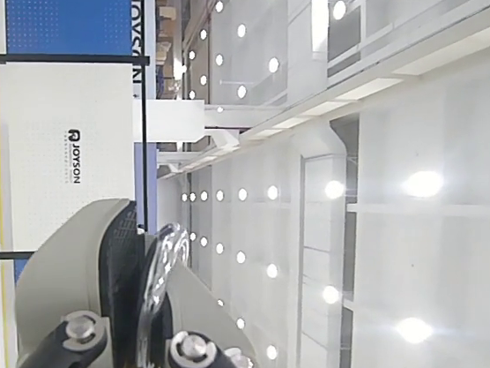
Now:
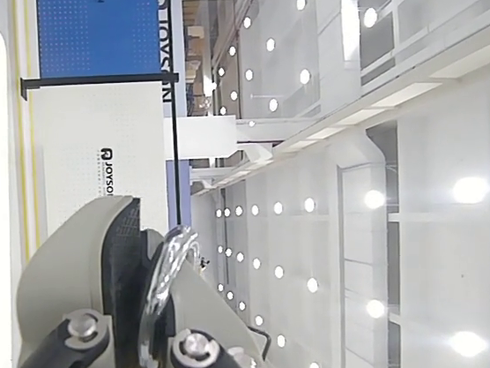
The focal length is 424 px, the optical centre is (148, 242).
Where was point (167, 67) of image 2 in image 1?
[137, 47]
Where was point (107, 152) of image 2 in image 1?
[74, 133]
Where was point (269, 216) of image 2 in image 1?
[233, 202]
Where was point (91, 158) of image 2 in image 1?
[58, 139]
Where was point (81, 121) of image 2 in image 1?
[48, 100]
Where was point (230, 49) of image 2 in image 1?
[201, 33]
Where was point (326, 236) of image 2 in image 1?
[287, 223]
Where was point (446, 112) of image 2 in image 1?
[406, 108]
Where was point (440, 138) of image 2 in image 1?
[399, 133]
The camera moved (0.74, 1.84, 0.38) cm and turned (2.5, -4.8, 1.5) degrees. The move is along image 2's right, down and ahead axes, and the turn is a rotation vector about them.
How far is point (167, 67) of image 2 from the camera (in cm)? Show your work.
In image 1: (137, 47)
Lens distortion: small
With the camera's turn undone = (137, 47) rotated by (-2.5, 4.8, -1.5) degrees = (168, 69)
Disparity in y = 69 - 67 = 2 px, too small to triangulate
Estimated depth ~ 314.9 cm
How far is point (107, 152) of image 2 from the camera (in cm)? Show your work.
In image 1: (74, 133)
Lens distortion: small
With the camera's turn undone = (74, 133) rotated by (-2.5, 4.8, -1.5) degrees = (108, 155)
Disparity in y = 155 - 152 = 3 px, too small to triangulate
Estimated depth ~ 315.4 cm
